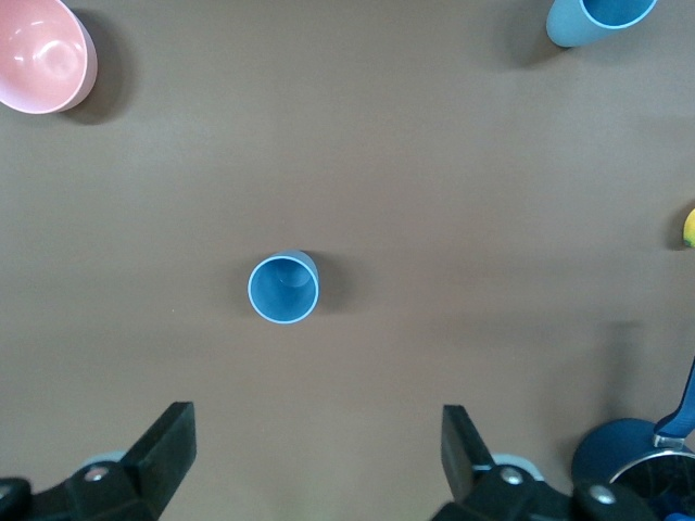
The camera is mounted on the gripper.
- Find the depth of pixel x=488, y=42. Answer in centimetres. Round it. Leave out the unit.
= 51
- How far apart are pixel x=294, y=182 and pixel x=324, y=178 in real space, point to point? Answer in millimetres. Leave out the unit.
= 39
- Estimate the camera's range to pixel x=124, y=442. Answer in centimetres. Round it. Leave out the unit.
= 64
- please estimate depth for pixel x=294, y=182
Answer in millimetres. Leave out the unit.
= 548
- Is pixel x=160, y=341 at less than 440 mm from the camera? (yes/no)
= No.
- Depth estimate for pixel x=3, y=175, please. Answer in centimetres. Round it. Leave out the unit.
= 56
